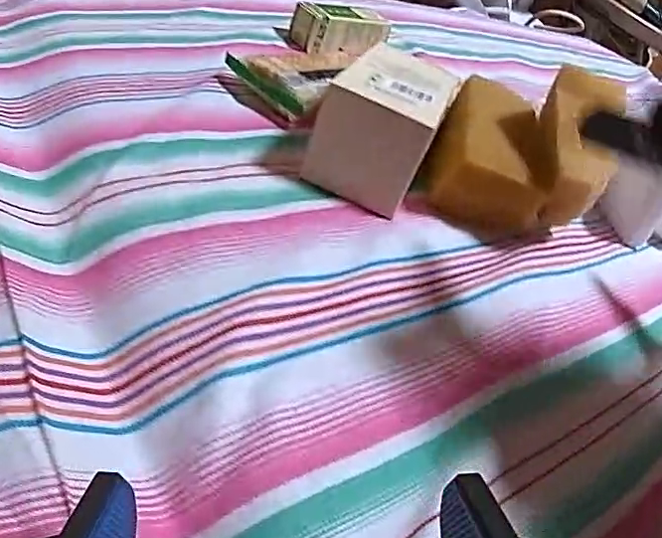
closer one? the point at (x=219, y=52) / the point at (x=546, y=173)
the point at (x=546, y=173)
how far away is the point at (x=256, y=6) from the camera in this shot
about 466 mm
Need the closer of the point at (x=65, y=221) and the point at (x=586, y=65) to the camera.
the point at (x=65, y=221)
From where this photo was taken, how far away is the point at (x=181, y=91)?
about 318 mm
